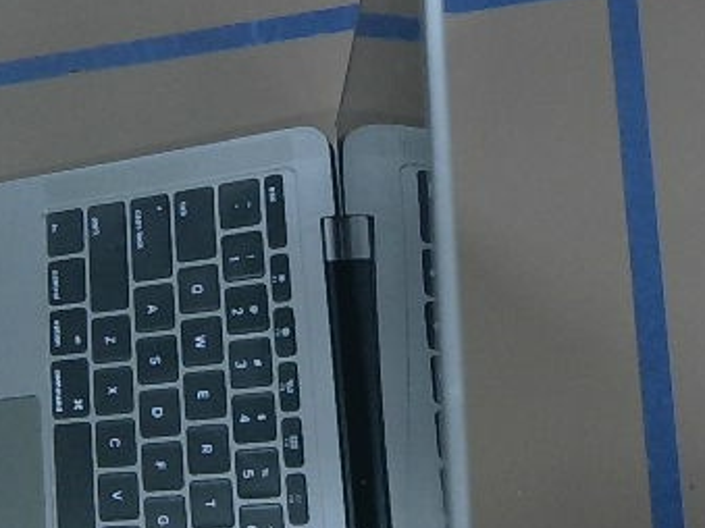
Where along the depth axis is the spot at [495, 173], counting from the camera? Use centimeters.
34 cm.
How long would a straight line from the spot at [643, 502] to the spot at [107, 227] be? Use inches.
About 9 in.
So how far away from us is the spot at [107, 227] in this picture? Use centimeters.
It's about 38 cm away.
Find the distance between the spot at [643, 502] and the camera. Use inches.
Close to 12 in.
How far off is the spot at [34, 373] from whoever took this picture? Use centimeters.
The spot at [34, 373] sits about 38 cm away.
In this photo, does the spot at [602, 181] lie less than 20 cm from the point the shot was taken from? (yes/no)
no
